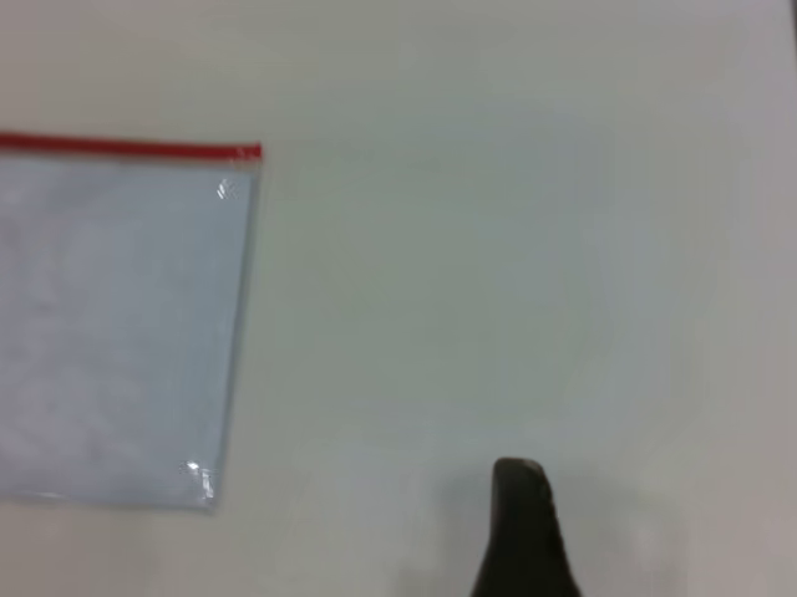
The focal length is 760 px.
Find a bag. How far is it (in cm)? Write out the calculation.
Location: (118, 323)
Endpoints: (115, 504), (131, 141)
Apparent span = sqrt((131 - 115)^2 + (504 - 141)^2) = 363 px
True span: about 23.2 cm
Distance from the camera = focal length * true span / apparent span = 760 * 23.2 / 363 = 48.6 cm
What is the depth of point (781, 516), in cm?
44.3
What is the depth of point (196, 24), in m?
0.532
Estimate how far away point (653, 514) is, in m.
0.443
